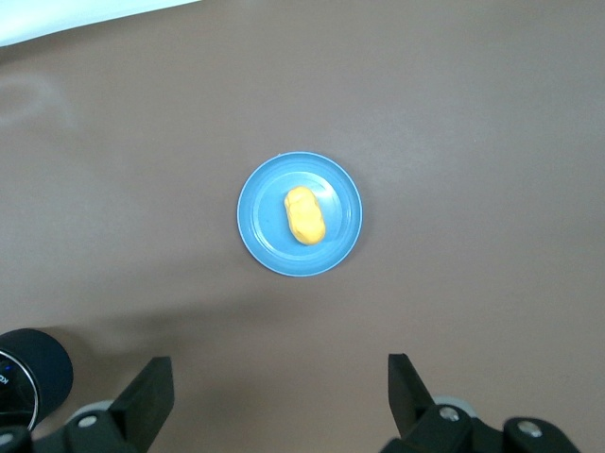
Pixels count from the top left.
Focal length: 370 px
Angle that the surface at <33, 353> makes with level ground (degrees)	89
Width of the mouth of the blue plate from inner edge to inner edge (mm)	181
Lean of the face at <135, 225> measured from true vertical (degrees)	90
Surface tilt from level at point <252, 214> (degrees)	20
